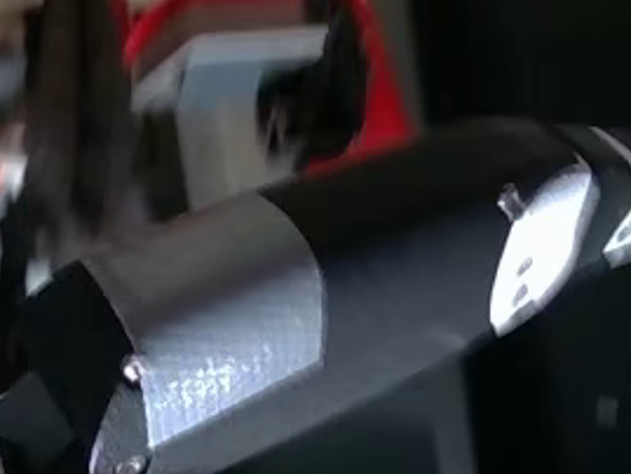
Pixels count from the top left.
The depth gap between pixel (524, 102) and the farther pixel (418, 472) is 0.61 m.
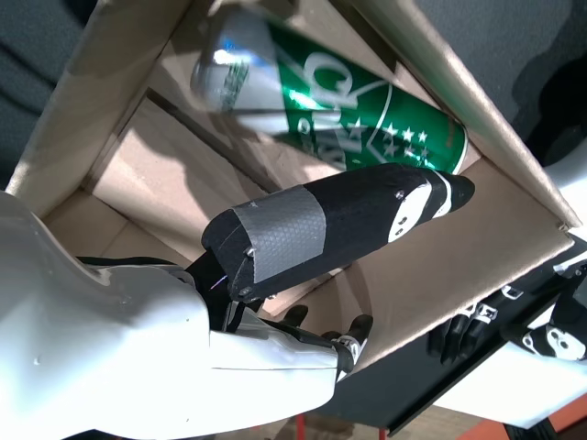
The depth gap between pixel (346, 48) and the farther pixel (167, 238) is 0.08 m.
